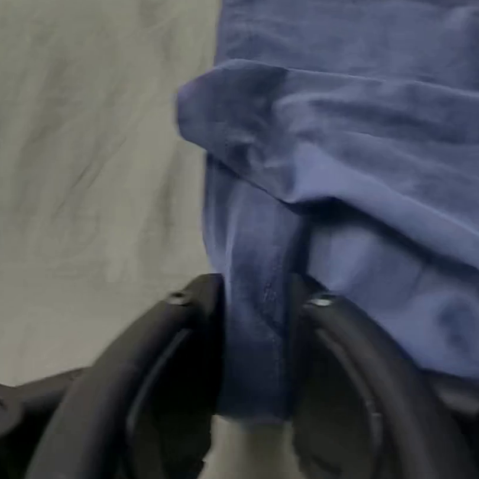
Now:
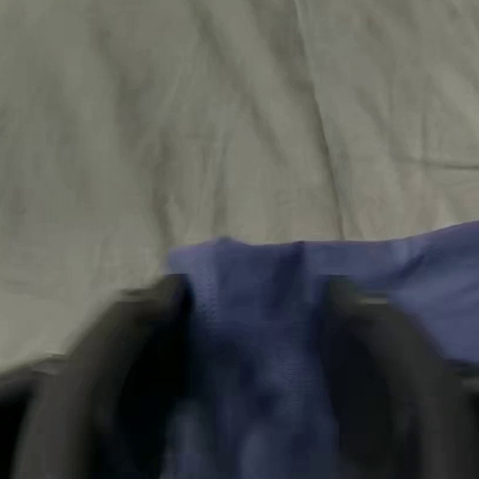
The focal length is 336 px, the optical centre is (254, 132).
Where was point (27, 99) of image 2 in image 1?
[91, 8]
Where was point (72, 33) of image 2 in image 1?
out of view
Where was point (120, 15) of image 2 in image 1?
out of view
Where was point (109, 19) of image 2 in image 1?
out of view
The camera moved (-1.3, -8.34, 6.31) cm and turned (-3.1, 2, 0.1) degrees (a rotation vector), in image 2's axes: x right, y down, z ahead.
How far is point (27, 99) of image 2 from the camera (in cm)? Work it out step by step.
In image 1: (91, 8)
Lens distortion: too large to triangulate
Depth by eye ≈ 14.0 cm
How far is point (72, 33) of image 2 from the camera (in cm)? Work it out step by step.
In image 1: out of view, so can't triangulate
Depth by eye ≈ 17.0 cm
